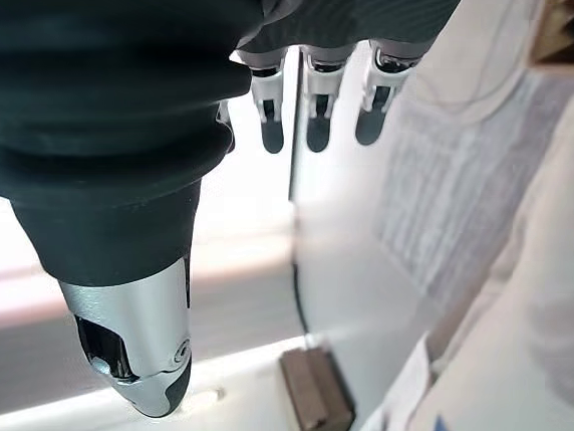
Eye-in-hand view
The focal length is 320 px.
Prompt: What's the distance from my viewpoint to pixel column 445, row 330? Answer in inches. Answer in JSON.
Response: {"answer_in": 29.1}

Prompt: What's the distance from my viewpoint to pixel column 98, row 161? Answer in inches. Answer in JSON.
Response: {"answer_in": 2.0}

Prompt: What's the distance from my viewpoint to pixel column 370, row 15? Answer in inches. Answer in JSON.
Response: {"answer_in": 3.7}

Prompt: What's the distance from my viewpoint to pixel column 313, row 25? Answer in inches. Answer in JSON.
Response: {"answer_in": 3.7}

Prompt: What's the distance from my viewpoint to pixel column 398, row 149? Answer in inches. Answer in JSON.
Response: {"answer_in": 44.9}

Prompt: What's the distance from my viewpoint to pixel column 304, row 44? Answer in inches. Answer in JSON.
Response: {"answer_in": 4.3}

